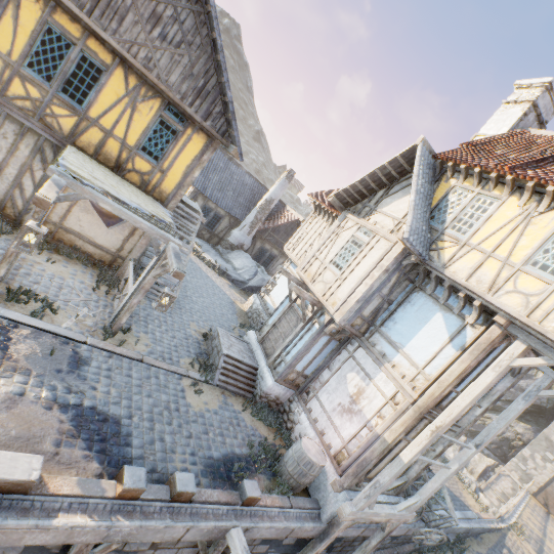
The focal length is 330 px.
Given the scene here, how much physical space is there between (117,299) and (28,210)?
3629 millimetres

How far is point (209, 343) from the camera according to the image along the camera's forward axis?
12.0 m

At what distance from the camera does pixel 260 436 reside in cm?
954

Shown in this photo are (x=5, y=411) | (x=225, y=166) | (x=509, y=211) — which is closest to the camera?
(x=5, y=411)

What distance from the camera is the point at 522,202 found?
7.95m

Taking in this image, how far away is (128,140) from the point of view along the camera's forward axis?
1048cm

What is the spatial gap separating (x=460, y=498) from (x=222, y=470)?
15.7 metres

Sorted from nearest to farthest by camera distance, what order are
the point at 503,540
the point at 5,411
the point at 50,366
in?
the point at 5,411 < the point at 50,366 < the point at 503,540

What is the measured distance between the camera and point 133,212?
8876 mm

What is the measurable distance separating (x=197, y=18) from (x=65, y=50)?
3.51 metres

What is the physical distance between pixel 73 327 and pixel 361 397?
7.94m

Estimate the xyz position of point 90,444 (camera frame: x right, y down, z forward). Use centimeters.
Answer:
(-341, 311, 607)

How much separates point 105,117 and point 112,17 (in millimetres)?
2349

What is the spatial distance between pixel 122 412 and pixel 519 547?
22090mm

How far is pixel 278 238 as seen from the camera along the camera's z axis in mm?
25483

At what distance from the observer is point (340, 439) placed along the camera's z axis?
29.8 feet

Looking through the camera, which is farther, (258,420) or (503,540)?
(503,540)

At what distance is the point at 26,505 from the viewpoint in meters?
4.67

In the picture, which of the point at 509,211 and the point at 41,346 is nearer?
the point at 41,346

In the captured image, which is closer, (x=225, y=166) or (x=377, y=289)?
(x=377, y=289)

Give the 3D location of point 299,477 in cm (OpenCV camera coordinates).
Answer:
(60, 524, 818)

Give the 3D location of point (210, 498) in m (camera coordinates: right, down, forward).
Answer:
(-1.34, 4.51, 6.47)

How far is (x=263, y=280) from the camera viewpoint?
22.0 m
